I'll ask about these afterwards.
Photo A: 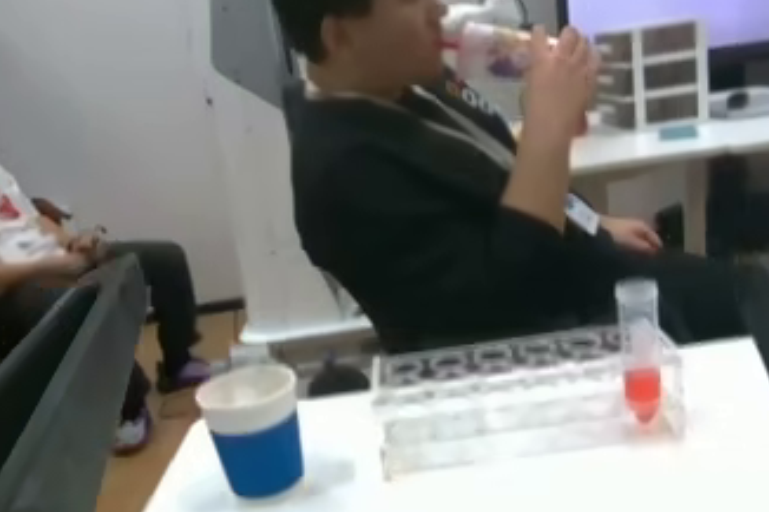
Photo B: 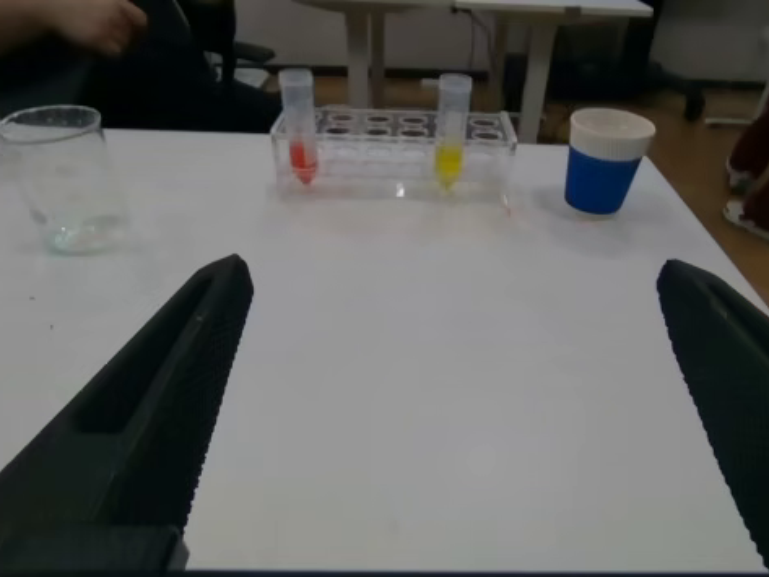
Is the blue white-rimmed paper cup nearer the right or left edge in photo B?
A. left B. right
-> B
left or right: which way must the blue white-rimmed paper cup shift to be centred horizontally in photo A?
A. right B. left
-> A
